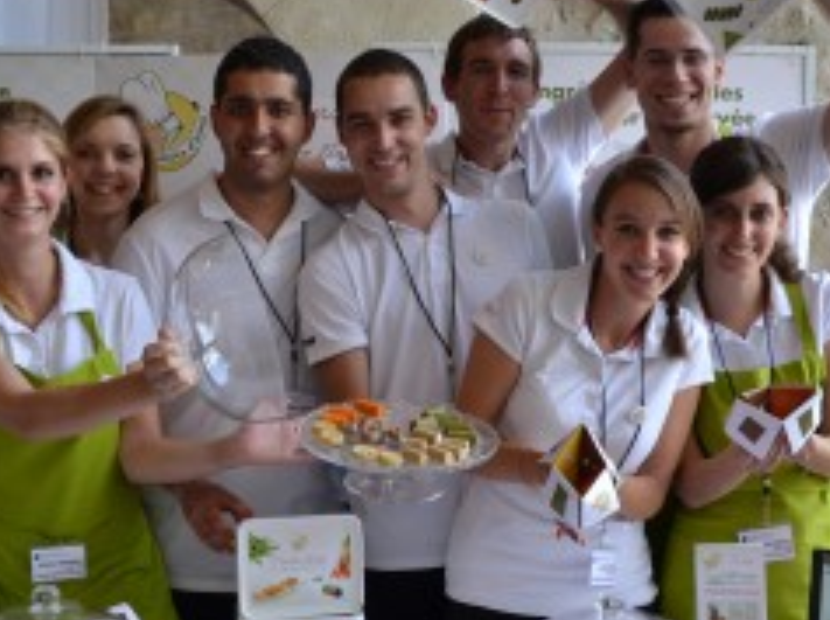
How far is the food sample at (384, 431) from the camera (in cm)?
208.6
